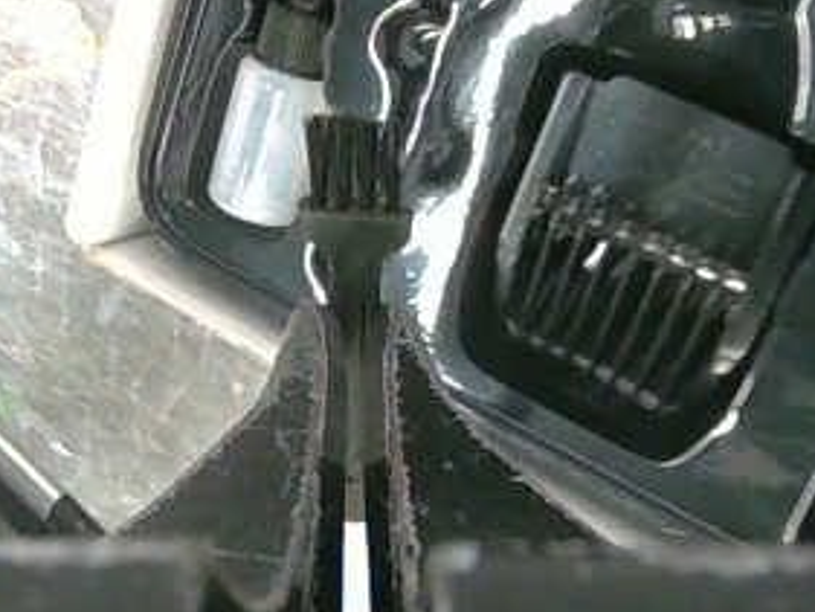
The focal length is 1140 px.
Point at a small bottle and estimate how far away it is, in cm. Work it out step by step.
Position in the image: (256, 175)
Edge pixels: (237, 77), (324, 98)
Size in pixels = √((324 - 237)² + (98 - 77)²) = 89 px
Actual size ≈ 1.8 cm
Distance from the camera = focal length · actual size / size in pixels = 1140 · 1.8 / 89 = 23.1 cm
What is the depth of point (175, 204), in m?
0.231
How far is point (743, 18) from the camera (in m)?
0.180
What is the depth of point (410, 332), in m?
0.135
